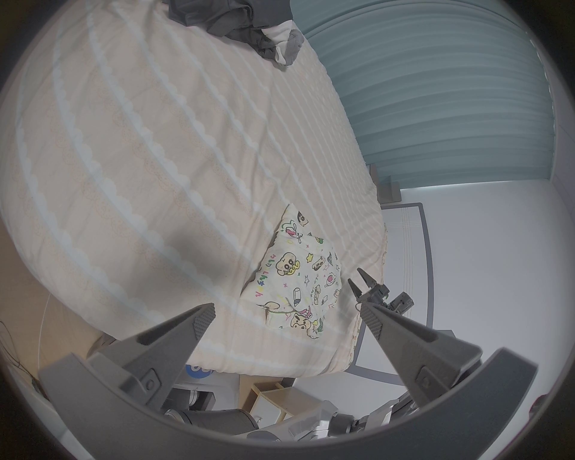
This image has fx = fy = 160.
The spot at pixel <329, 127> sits 613 millimeters from the camera.
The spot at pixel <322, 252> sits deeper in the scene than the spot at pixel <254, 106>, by 113 millimeters.
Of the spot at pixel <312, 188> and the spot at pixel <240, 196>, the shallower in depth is the spot at pixel <240, 196>.
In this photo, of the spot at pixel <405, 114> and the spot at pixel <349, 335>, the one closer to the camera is the spot at pixel <349, 335>.
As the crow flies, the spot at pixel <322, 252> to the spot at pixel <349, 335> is 581 millimeters.
